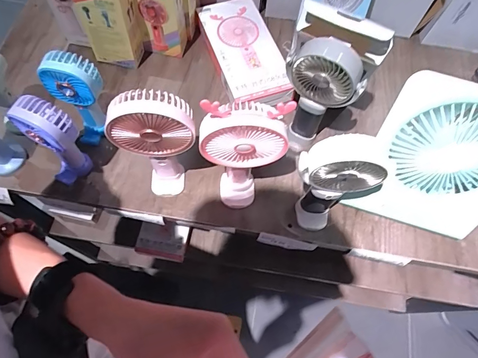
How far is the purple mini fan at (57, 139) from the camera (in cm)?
49.5
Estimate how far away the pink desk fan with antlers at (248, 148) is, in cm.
46.7
